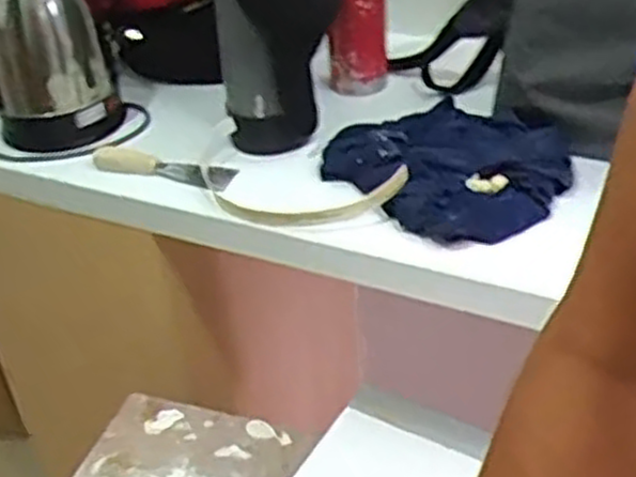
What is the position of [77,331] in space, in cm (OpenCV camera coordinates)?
(-36.0, 13.9, 123.8)

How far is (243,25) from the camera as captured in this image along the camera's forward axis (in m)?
0.835

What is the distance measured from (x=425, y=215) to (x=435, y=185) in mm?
37

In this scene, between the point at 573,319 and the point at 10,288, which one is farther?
the point at 10,288

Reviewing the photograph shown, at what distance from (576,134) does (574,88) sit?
48 mm

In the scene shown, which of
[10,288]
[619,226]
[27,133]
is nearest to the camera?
[619,226]

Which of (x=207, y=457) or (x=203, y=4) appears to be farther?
(x=203, y=4)

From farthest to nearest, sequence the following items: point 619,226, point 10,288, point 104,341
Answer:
point 104,341, point 10,288, point 619,226

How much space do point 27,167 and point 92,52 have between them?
0.169 m

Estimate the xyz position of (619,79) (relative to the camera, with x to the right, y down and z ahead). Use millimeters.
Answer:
(278, -147, 809)

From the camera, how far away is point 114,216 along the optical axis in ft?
3.030

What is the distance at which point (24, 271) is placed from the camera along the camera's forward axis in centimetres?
111.1

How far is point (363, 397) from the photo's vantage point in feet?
2.829

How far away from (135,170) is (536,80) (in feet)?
1.430

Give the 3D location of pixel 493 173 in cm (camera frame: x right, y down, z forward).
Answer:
(16.6, -6.1, 82.0)

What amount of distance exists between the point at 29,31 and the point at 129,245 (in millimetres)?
302

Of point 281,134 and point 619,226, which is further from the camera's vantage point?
point 281,134

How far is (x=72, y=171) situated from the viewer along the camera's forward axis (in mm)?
952

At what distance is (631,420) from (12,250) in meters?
0.921

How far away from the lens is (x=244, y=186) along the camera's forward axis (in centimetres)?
90.4

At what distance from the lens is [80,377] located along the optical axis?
4.312 ft

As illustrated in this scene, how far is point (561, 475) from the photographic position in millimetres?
318

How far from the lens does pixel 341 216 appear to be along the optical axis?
0.804 meters
